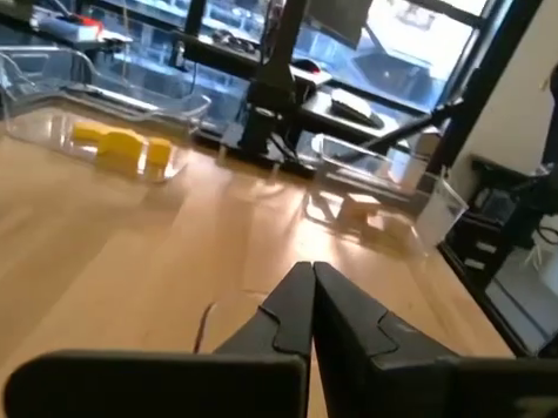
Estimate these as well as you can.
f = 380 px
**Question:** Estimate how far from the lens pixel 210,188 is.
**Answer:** 590 millimetres.

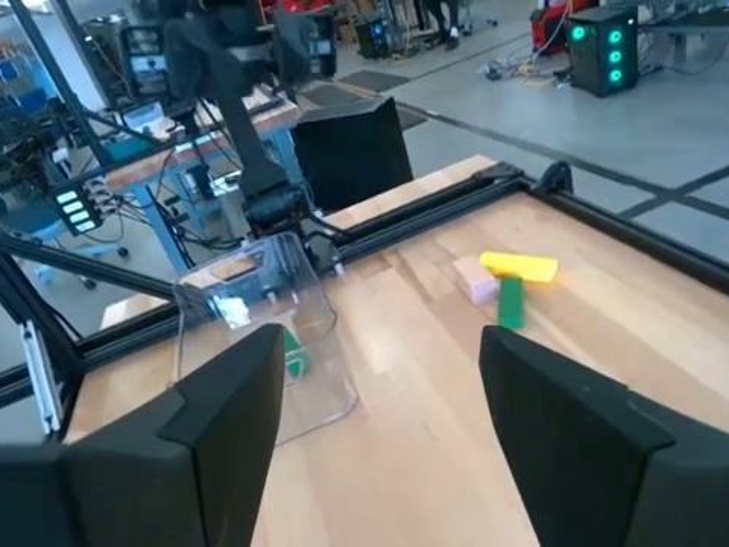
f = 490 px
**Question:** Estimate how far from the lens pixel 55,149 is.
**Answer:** 1864 millimetres.

